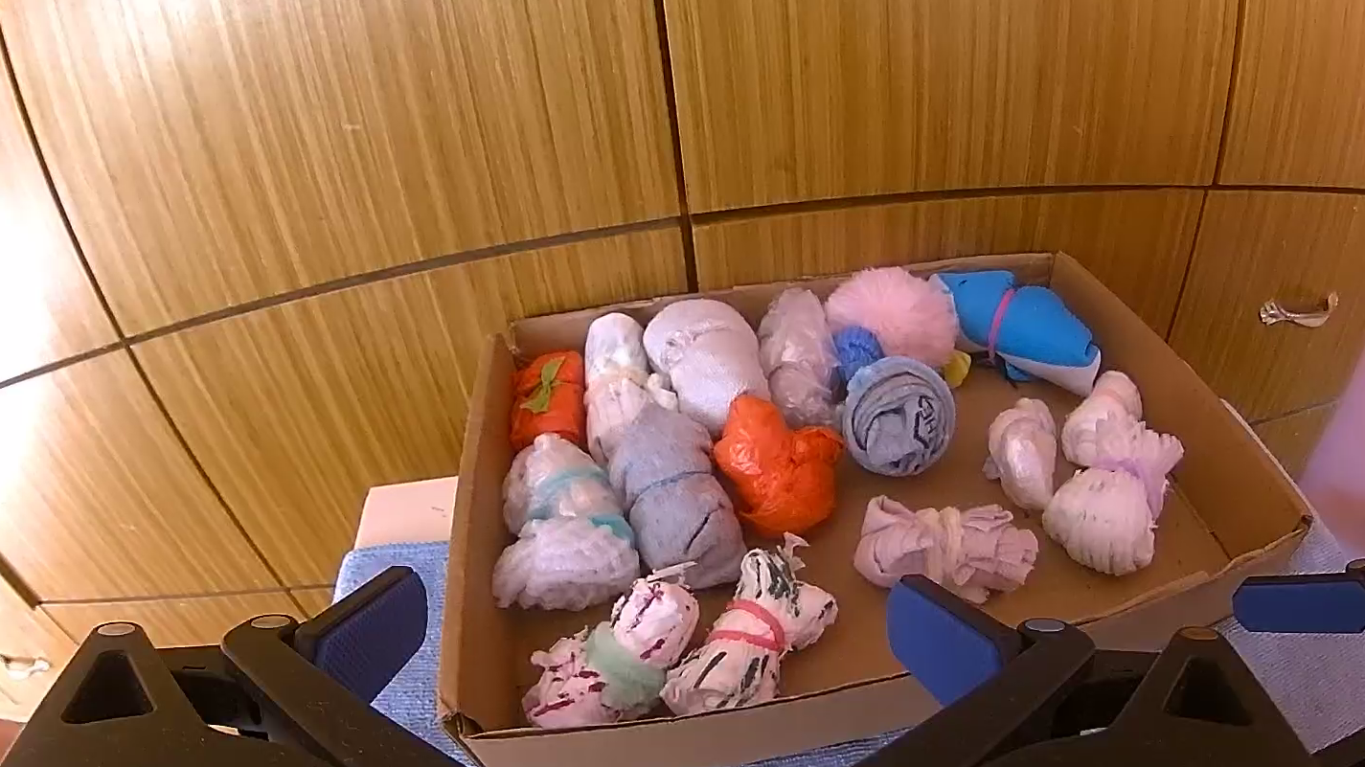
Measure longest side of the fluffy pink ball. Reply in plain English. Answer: It comes to about 6.3 cm.
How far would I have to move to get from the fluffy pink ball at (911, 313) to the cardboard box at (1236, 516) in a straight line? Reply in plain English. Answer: I get 17.8 cm.
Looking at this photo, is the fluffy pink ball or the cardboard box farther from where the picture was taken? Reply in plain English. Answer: Probably the fluffy pink ball.
